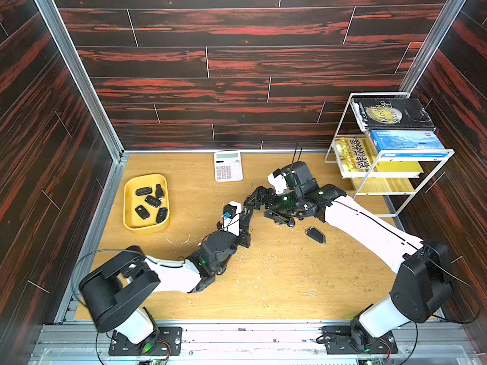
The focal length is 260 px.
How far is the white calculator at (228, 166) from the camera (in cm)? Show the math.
True span ~ 11.5 cm
Opposite edges: (215, 167), (241, 165)
Span in pixels = sqrt((241 - 215)**2 + (167 - 165)**2) = 26 px
Distance = focal length * true span / span in pixels = 260 * 11.5 / 26 = 115.0 cm
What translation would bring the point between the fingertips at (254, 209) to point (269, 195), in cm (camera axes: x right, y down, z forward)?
3.4, -5.0, -9.2
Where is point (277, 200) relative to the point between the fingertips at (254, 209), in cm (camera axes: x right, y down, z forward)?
5.6, -3.6, -9.8
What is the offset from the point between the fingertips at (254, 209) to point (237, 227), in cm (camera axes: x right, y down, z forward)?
-5.5, 3.9, -9.8
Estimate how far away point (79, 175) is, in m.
0.960
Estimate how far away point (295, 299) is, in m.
0.832
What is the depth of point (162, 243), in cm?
94.5
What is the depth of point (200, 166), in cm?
118.5
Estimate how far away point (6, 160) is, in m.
0.651
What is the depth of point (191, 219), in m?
1.013
